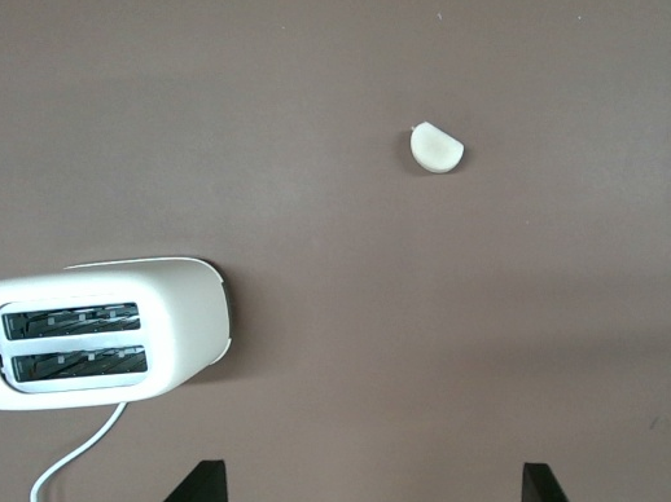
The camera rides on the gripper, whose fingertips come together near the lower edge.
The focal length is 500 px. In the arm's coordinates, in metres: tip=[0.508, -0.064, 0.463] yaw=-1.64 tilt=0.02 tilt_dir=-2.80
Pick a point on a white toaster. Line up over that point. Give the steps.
White toaster: pixel (101, 334)
Spot straight below the gripper: (394, 312)
Gap right in the image ~ -0.283 m
Gap up in the image ~ 0.000 m
Image right, in the arm's axes = (cos(yaw), sin(yaw)) = (cos(-1.64), sin(-1.64)) = (-0.069, -0.998)
Image up, in the arm's axes = (-sin(yaw), cos(yaw)) = (0.998, -0.069)
Move = gap right * image right + gap up * image up = -0.283 * (-0.069, -0.998) + 0.000 * (0.998, -0.069) = (0.020, 0.282) m
Target = tip + move = (0.508, -0.064) + (0.020, 0.282) = (0.528, 0.218) m
Length of the move = sqrt(0.020**2 + 0.282**2) = 0.283 m
Already lined up (within 0.02 m)? 0.283 >= 0.02, so no
